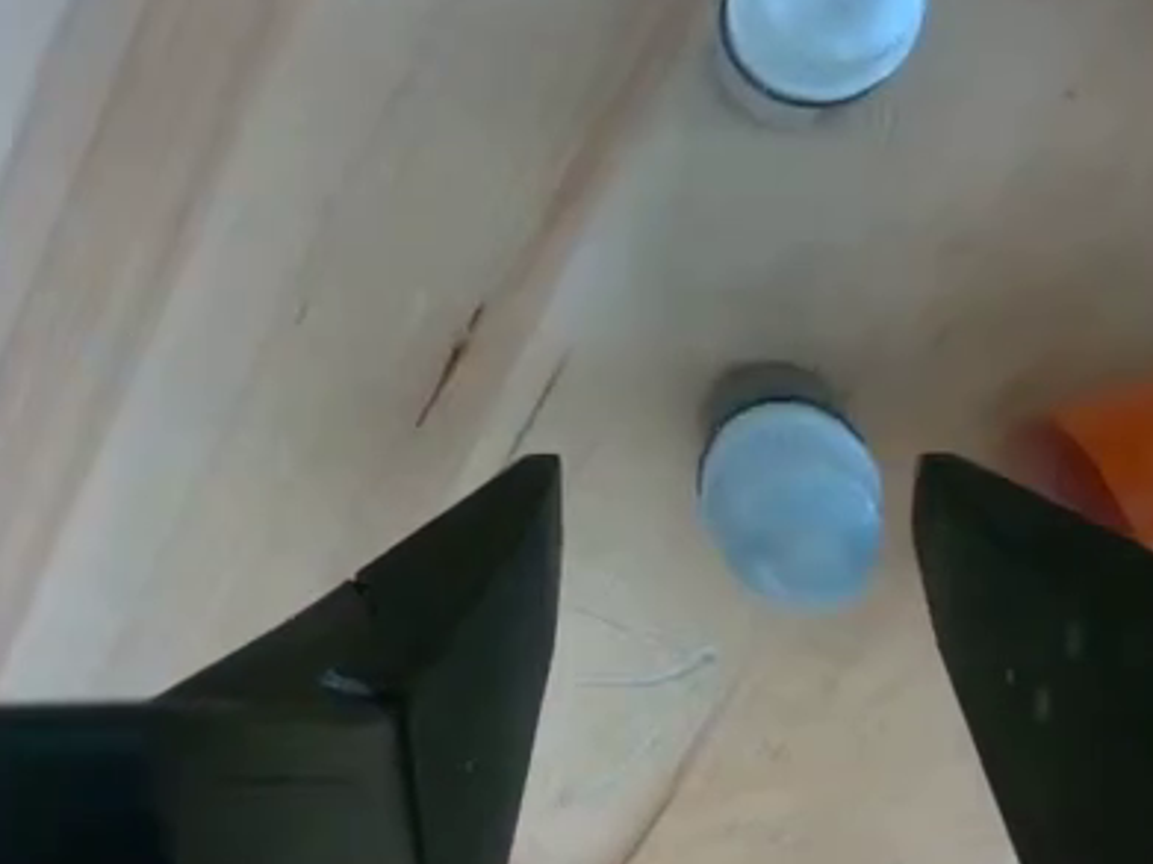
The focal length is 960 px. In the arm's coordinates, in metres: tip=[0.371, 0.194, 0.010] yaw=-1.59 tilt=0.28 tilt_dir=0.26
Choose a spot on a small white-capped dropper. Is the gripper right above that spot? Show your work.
Small white-capped dropper: pixel (791, 482)
Going straight down, the gripper lands at: (765, 510)
Error right in the picture ≈ 0.002 m
Error up in the picture ≈ 0.009 m
Picture right, in the arm's axes = (cos(yaw), sin(yaw)) = (cos(-1.59), sin(-1.59)) = (-0.019, -1.000)
Picture up, in the arm's axes = (-sin(yaw), cos(yaw)) = (1.000, -0.019)
Move = error right × picture right + error up × picture up = 0.002 × (-0.019, -1.000) + 0.009 × (1.000, -0.019) = (0.009, -0.002) m
New position = tip + move = (0.371, 0.194) + (0.009, -0.002) = (0.380, 0.192) m
Distance to move = √(0.009² + (-0.002)²) = 0.009 m
Lined up (within 0.02 m)? 0.009 < 0.02, so yes
